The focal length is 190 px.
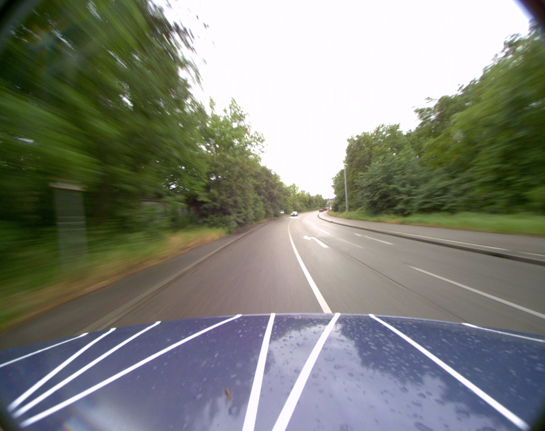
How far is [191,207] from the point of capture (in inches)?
680

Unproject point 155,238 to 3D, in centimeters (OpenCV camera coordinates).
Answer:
(-475, 85, 768)

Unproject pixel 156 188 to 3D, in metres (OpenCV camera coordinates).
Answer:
(-4.44, -1.12, 7.28)

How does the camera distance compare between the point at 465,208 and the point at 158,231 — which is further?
the point at 465,208

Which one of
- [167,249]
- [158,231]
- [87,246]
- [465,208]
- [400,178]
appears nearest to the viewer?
[87,246]

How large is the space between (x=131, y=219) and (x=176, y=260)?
2.00 m

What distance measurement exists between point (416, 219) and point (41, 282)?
18.4m

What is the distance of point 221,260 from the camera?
23.9 ft

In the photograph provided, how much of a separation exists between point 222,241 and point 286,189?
1297 inches

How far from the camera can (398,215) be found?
20.9 metres

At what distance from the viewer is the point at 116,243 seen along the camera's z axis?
580 cm

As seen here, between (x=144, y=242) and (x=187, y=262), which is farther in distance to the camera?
(x=144, y=242)

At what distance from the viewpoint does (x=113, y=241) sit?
21.0ft

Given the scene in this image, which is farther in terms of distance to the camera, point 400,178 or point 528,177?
point 400,178

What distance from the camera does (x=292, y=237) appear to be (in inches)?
537

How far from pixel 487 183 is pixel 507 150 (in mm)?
2410

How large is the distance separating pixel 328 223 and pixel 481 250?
806 inches

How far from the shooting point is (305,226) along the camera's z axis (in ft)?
73.3

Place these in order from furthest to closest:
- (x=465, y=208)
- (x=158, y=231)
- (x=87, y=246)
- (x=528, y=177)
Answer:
(x=465, y=208)
(x=528, y=177)
(x=158, y=231)
(x=87, y=246)

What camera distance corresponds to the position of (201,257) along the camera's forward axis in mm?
7363

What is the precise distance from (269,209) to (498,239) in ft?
99.0

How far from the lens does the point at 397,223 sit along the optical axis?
16141mm

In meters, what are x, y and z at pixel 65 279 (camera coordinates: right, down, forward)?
(-3.84, 1.14, 3.53)
